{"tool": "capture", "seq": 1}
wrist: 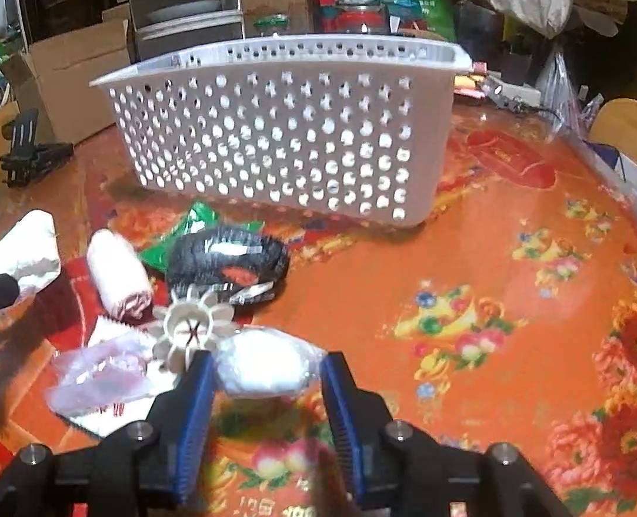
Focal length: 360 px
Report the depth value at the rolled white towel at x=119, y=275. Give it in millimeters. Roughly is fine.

193

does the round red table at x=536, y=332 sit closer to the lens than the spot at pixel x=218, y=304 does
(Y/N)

N

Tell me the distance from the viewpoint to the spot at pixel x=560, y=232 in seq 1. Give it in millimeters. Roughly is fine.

272

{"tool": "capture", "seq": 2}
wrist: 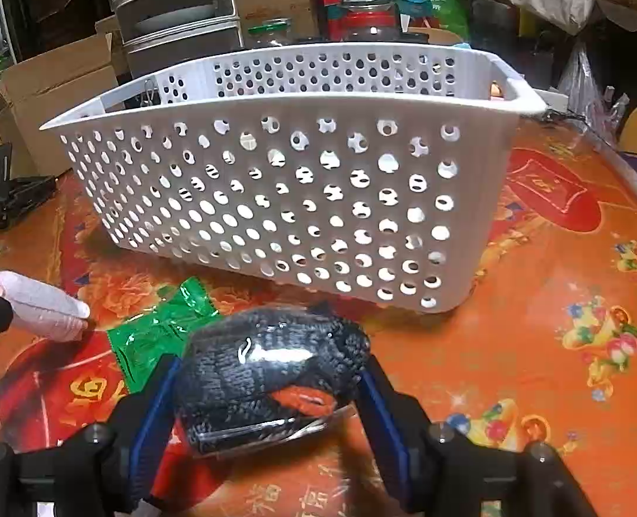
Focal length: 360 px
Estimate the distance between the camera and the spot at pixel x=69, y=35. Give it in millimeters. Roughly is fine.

879

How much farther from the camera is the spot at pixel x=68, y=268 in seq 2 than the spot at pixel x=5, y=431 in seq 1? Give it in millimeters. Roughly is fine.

135

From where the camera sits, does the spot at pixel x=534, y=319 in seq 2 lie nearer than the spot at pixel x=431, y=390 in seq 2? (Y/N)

N

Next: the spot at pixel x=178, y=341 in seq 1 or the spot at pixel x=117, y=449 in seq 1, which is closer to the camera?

spot at pixel x=117, y=449 in seq 1

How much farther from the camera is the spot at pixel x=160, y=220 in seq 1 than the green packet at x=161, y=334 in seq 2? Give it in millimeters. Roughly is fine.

98

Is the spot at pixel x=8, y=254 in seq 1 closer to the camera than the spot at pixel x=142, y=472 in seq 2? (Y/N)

N

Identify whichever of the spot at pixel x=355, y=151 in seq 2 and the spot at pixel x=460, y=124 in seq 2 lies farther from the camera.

spot at pixel x=355, y=151 in seq 2

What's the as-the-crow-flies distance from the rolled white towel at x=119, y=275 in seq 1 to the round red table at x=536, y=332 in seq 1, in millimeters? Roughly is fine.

257

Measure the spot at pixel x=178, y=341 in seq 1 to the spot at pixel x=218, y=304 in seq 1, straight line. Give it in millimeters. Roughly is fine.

26

